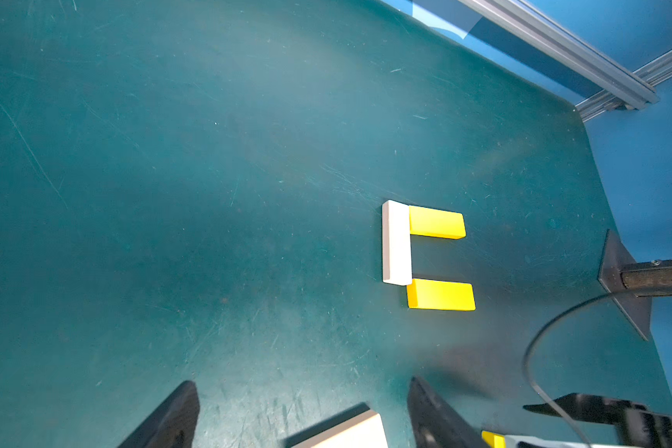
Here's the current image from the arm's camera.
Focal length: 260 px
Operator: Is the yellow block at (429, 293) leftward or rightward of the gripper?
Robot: Right
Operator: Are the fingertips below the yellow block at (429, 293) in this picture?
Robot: Yes
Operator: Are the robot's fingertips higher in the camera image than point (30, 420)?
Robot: Yes
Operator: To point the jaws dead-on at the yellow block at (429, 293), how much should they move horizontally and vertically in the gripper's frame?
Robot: Right 135 millimeters / down 102 millimeters
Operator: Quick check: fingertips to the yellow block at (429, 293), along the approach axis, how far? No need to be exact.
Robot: 155 millimeters
